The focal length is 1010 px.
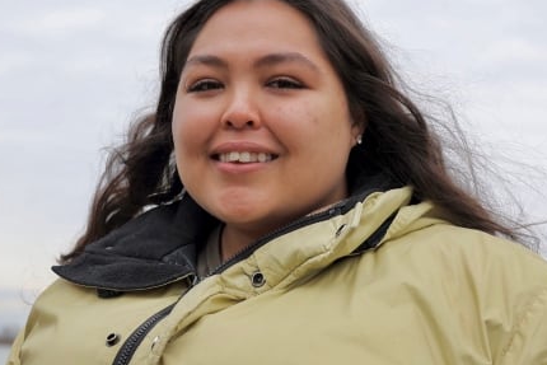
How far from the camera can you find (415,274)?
1.88 meters

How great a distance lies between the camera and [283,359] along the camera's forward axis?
1.77m

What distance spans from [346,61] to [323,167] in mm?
247

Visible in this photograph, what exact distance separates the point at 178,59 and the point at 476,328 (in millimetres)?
1076

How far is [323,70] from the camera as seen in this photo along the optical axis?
7.12ft

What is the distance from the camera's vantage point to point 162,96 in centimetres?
261

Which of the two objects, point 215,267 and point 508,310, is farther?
point 215,267

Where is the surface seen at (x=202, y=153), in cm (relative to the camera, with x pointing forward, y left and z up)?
(217, 15, 6)

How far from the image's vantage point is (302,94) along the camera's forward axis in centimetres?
211

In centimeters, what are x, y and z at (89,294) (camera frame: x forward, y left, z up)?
(227, 42, -25)

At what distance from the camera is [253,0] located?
224 cm

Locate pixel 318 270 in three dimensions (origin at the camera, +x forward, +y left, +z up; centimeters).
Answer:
(195, -9, -17)

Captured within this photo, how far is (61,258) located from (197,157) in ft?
1.95

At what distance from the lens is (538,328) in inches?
70.1

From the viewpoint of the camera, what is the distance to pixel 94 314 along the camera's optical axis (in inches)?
83.8

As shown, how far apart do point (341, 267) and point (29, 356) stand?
0.75 meters

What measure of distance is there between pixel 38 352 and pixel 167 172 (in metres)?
0.68

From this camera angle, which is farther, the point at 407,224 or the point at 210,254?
the point at 210,254

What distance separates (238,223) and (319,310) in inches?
15.1

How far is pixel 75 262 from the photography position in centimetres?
233

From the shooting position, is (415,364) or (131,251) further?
(131,251)
